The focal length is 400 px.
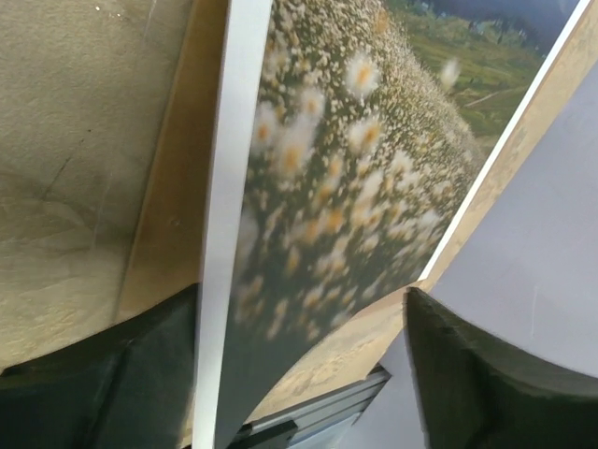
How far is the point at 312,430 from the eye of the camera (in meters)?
0.462

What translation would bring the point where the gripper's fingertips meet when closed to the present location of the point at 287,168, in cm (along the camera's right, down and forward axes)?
(-0.8, -4.9, 2.3)

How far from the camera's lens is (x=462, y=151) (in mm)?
281

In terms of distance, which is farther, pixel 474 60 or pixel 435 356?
pixel 474 60

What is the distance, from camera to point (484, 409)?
74 mm

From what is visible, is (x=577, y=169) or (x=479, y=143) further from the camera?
(x=577, y=169)

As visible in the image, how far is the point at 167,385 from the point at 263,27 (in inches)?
4.33

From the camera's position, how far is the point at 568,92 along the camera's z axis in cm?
37.6

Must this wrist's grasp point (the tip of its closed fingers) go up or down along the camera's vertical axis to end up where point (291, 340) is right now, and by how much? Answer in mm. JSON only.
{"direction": "down", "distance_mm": 53}

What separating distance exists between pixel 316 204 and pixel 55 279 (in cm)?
11.2

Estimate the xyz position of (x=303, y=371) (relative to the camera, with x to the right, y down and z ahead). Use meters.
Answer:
(0.004, 0.124, 0.339)

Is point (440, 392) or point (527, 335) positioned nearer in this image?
point (440, 392)

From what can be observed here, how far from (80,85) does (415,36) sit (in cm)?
13.7

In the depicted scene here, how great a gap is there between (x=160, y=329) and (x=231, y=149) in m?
0.069

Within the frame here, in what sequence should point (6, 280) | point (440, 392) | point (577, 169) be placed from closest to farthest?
1. point (440, 392)
2. point (6, 280)
3. point (577, 169)

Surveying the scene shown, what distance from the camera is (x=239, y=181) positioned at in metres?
0.157

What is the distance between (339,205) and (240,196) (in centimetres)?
6.9

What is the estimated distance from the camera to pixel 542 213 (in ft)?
1.516

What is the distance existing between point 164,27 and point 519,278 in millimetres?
481

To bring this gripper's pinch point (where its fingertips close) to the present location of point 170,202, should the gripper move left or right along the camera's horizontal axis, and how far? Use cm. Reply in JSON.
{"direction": "left", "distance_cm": 5.1}

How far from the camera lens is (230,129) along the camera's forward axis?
0.141 metres

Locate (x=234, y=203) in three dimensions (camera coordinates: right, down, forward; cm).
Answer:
(-2.5, -0.8, 16.1)

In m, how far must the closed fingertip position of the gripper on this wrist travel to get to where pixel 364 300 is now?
0.182

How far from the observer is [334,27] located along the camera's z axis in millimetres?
146

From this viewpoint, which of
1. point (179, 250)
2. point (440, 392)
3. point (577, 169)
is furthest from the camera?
point (577, 169)

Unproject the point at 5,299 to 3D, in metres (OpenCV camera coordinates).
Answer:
(-0.095, 0.024, 0.136)

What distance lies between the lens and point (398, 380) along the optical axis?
549 millimetres
